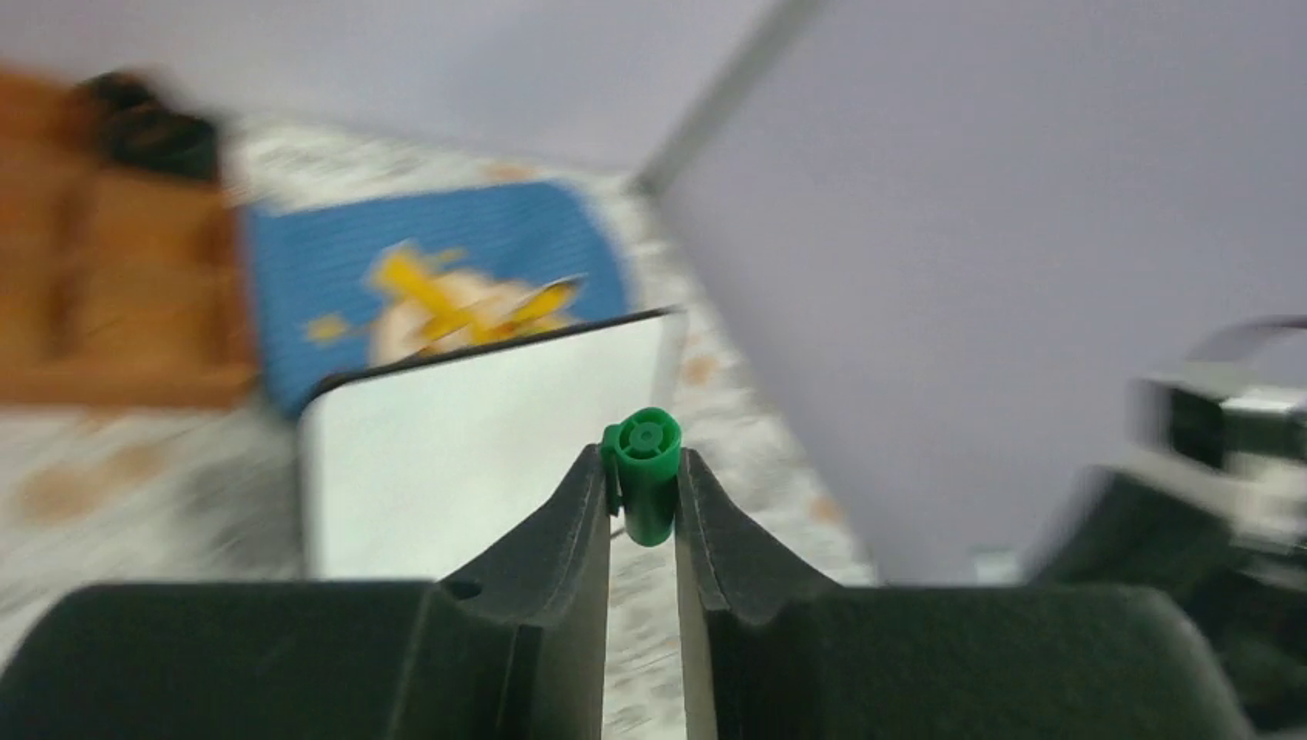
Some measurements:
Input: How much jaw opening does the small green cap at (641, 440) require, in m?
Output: The small green cap at (641, 440): about 0.013 m.
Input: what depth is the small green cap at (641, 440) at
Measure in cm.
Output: I'd estimate 12.0 cm.
